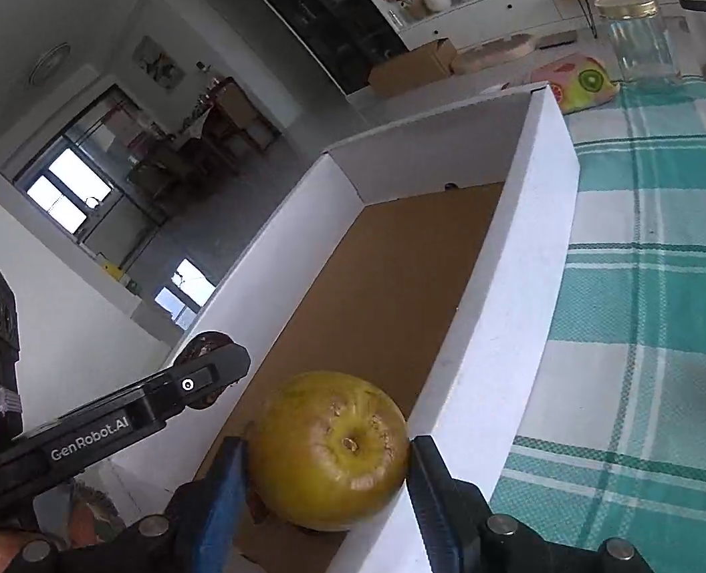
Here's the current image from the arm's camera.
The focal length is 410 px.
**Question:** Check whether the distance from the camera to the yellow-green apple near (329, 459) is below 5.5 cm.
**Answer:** No

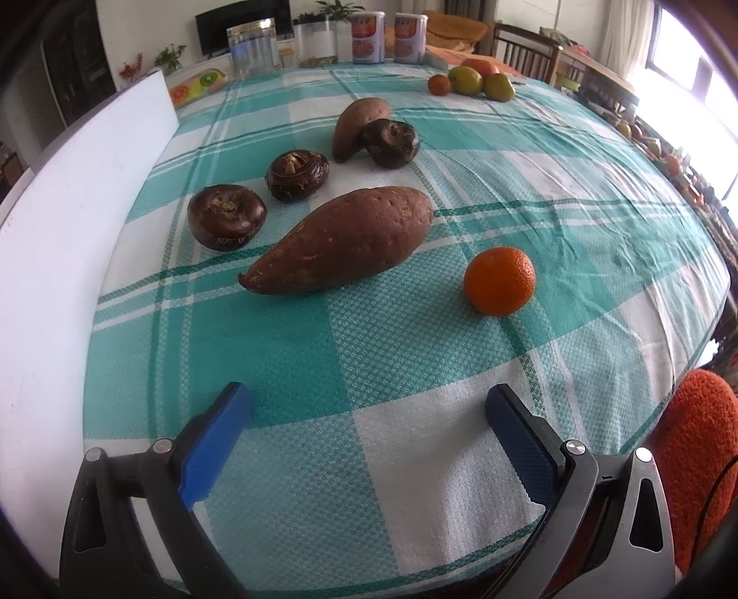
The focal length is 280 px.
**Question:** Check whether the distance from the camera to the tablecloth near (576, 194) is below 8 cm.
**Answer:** No

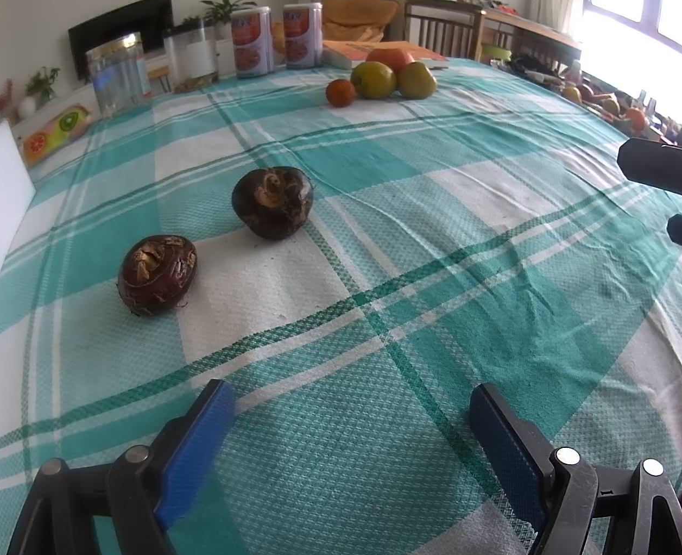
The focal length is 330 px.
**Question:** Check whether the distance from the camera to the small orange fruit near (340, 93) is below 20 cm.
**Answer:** No

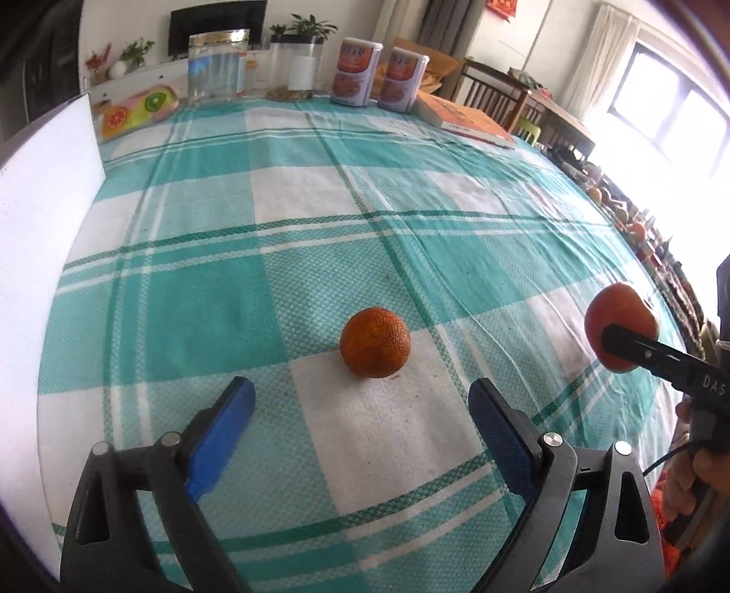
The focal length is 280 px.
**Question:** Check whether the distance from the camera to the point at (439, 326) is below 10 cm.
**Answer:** No

